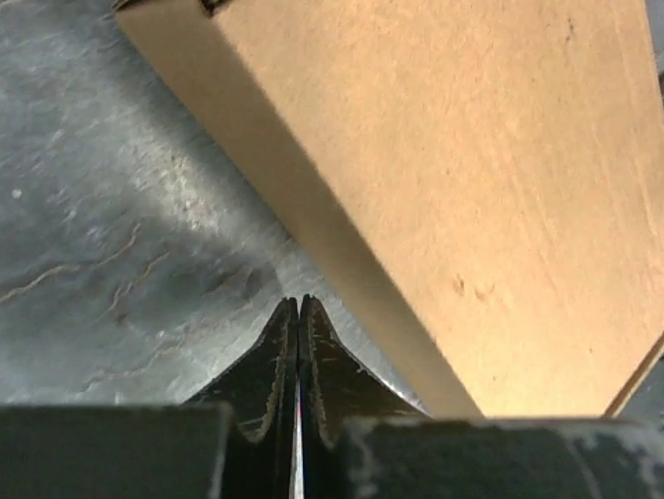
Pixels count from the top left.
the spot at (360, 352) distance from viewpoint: 18.3 cm
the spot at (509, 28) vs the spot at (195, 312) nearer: The spot at (509, 28)
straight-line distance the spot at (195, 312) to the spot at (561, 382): 10.5 cm
